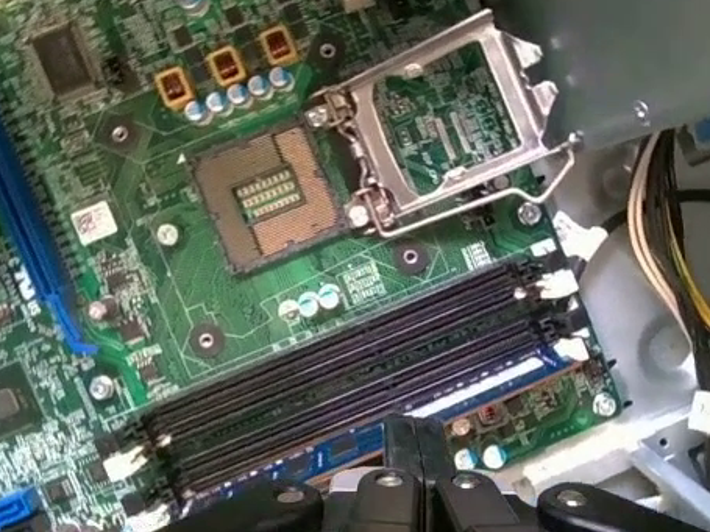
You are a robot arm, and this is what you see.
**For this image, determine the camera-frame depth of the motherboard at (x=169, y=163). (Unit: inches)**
8.2 inches

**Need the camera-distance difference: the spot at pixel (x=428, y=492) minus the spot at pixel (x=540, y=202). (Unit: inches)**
-2.9 inches

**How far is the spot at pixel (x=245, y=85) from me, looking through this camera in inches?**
8.1 inches

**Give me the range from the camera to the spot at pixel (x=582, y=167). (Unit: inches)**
8.6 inches

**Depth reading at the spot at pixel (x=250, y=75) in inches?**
8.1 inches

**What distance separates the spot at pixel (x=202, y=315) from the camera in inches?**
8.3 inches

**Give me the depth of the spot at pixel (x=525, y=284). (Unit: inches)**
7.8 inches

